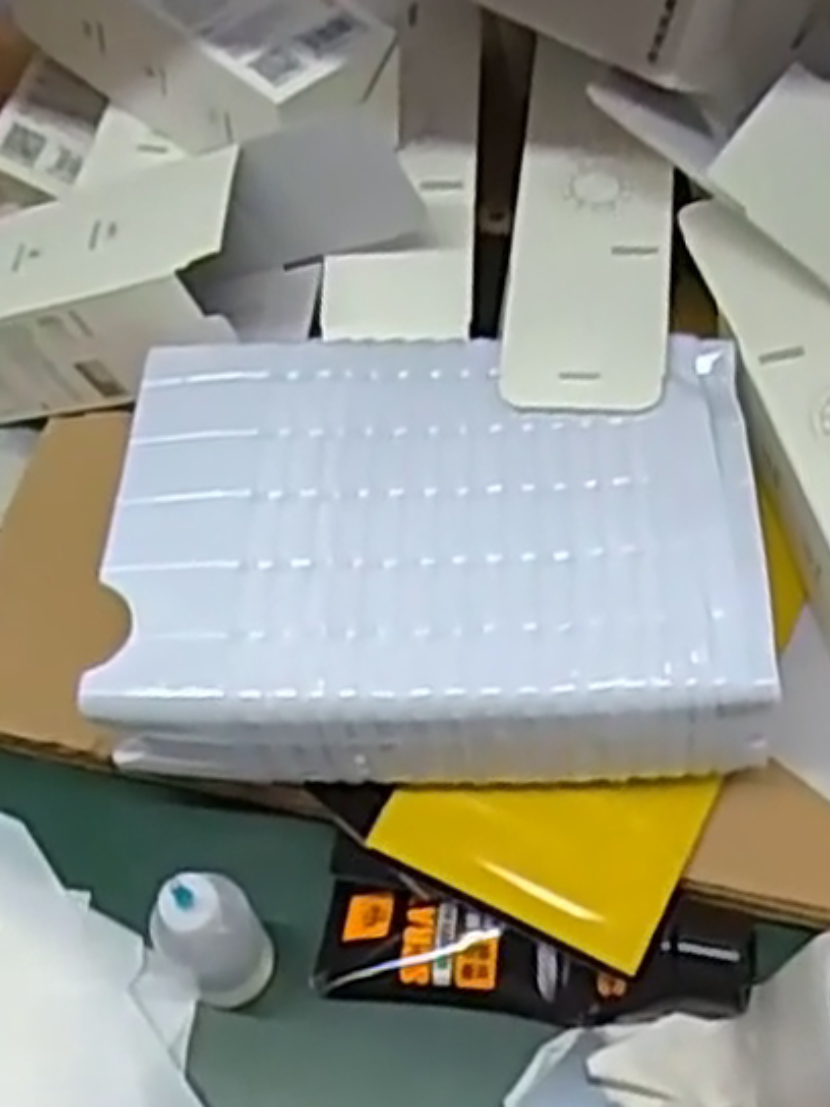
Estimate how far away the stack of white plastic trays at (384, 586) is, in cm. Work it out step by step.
Endpoints: (100, 564), (765, 559)
Real size ≈ 24.8 cm
Size in the image = √((765 − 100)² + (564 − 559)²) = 665 px
Focal length ≈ 1490 px
Distance from the camera = focal length × real size ÷ size in the image = 1490 × 24.8 ÷ 665 = 55.6 cm
